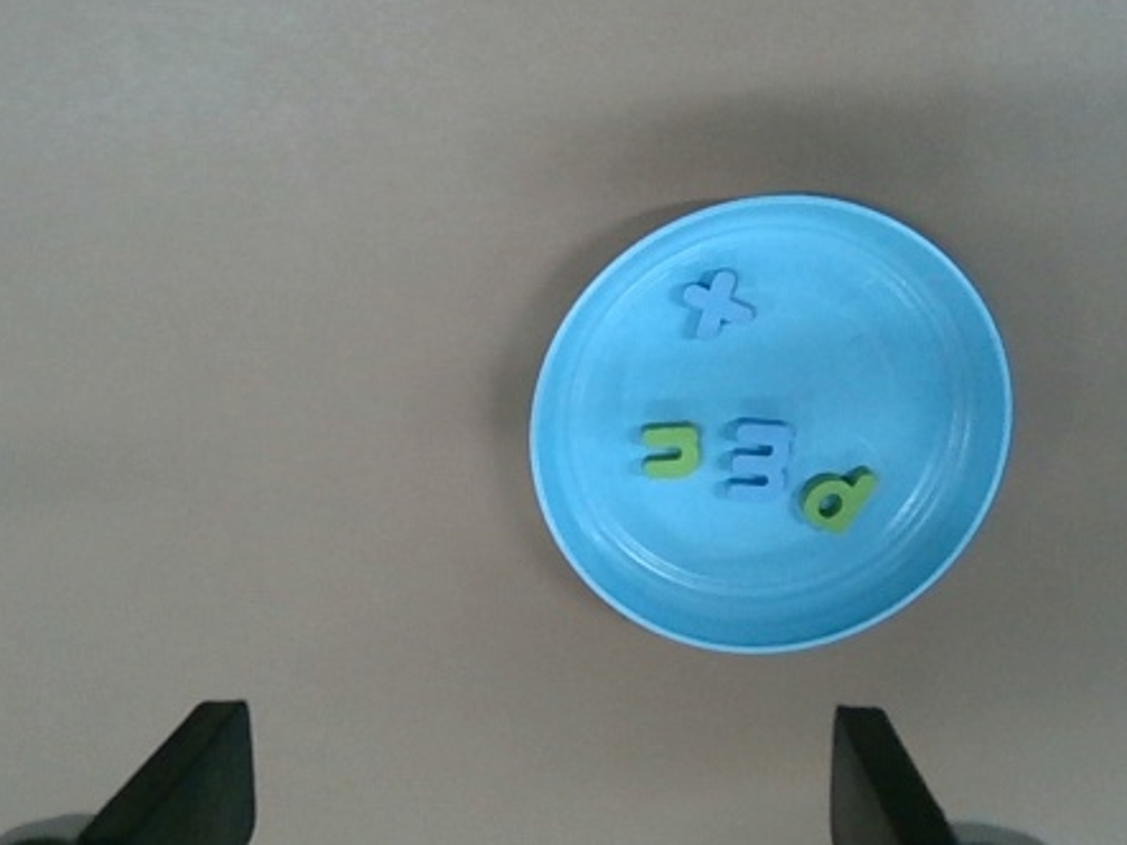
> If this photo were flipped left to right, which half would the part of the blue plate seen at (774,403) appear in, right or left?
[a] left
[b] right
a
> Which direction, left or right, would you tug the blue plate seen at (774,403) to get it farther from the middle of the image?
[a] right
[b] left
a
